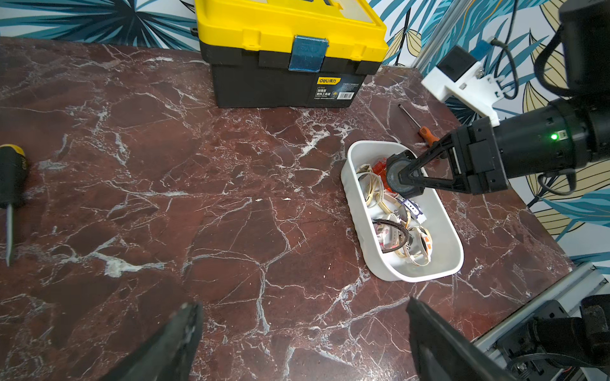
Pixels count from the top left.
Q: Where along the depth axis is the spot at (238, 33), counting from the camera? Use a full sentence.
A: In this image, the depth of the spot at (238, 33) is roughly 326 millimeters.
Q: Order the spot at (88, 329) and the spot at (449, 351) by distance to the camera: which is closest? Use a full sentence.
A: From the camera's viewpoint, the closer of the spot at (88, 329) and the spot at (449, 351) is the spot at (449, 351).
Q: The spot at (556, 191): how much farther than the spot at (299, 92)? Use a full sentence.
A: How much farther the spot at (556, 191) is than the spot at (299, 92) from the camera: 75 millimeters.
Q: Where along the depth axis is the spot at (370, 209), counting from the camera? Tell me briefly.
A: The camera depth at the spot at (370, 209) is 410 millimeters.
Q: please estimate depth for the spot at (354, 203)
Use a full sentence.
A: The distance between the lens and the spot at (354, 203) is 374 millimeters.
